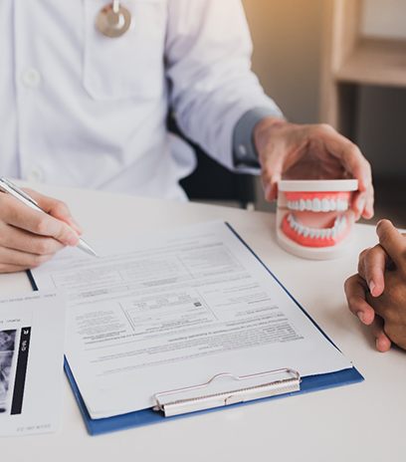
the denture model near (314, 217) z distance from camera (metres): 1.14
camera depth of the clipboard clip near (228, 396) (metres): 0.92
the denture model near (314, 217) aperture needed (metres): 0.08
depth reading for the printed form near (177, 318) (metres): 1.01
